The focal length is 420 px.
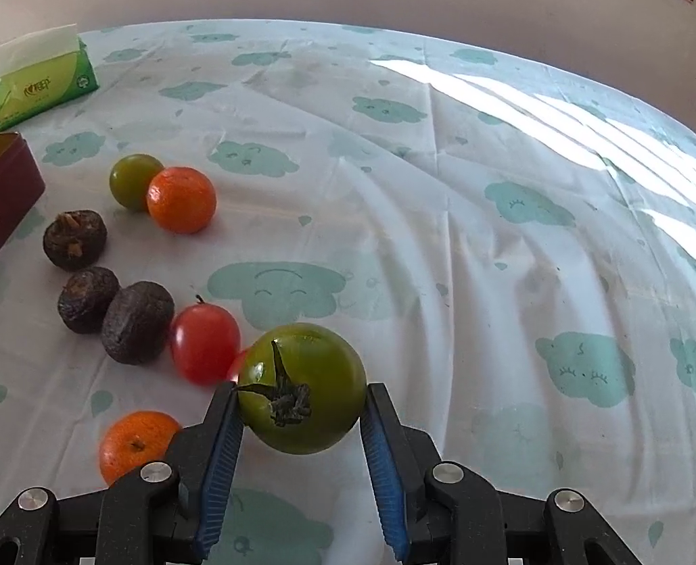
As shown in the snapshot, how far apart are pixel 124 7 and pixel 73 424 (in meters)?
0.944

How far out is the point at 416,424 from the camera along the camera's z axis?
169 mm

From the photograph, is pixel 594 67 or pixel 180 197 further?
pixel 594 67

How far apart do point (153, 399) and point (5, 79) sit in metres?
0.396

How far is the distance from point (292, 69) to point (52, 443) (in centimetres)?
39.3

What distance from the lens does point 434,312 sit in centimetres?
20.6

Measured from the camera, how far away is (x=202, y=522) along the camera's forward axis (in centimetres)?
6.3

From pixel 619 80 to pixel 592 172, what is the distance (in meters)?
0.570

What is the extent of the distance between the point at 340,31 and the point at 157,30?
0.275 meters

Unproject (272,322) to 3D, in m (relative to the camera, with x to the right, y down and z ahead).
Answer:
(-0.036, 0.019, 0.197)

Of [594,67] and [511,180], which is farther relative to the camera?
[594,67]

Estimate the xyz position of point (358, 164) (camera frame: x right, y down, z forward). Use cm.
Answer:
(0.9, -8.2, 28.3)

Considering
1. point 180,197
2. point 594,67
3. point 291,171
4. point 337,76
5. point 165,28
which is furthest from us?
point 594,67

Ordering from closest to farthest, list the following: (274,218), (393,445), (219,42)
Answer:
(393,445), (274,218), (219,42)

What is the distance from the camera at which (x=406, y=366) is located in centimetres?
18.6

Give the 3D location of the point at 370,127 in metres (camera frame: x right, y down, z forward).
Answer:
(0.020, -0.125, 0.319)

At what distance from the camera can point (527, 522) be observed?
6.6 centimetres

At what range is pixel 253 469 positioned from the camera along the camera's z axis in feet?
0.497

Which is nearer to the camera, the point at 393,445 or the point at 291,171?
the point at 393,445

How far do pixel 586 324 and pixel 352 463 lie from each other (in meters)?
0.154

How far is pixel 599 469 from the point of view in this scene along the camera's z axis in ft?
0.520

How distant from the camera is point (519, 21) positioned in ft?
2.049

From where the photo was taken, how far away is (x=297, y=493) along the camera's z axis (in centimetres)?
14.7
